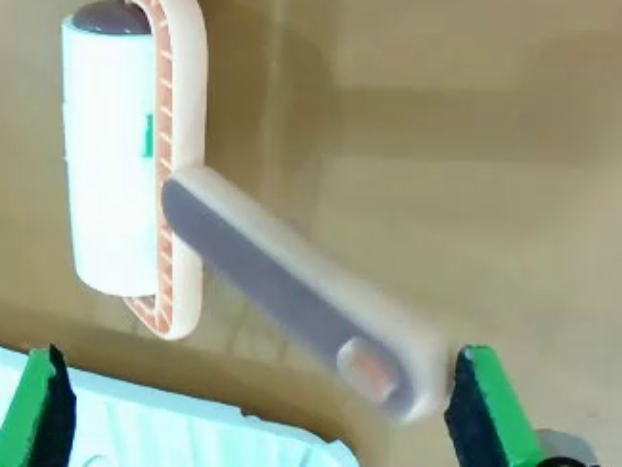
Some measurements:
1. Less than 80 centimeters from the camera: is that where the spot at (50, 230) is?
Yes.
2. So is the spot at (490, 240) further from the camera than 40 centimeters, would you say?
No.
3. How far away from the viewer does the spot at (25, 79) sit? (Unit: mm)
281 millimeters.
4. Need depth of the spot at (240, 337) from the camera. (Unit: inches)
12.7 inches.
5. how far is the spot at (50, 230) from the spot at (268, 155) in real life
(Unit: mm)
126 millimeters.
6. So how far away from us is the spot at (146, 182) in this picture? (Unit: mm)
212 millimeters.
